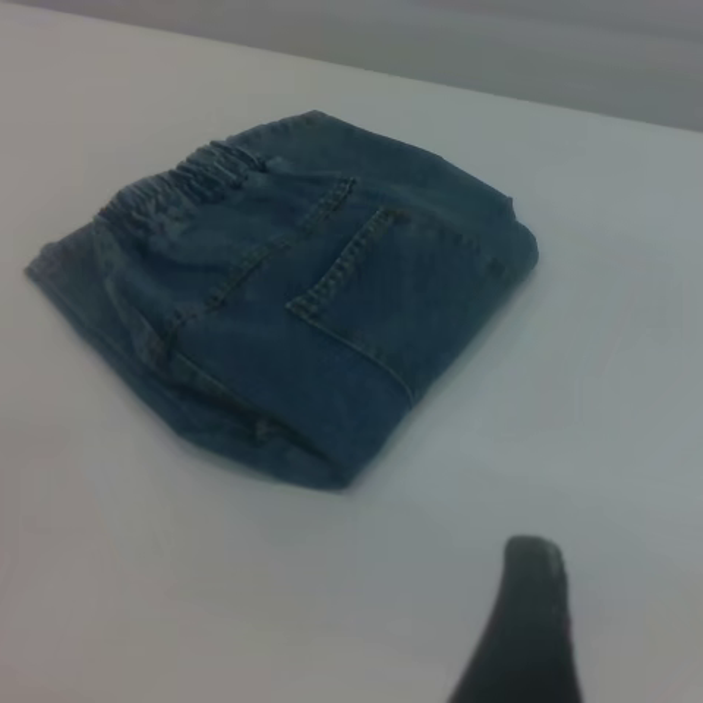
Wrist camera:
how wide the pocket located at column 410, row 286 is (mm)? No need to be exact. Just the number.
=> 102
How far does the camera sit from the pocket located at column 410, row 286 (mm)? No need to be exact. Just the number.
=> 565
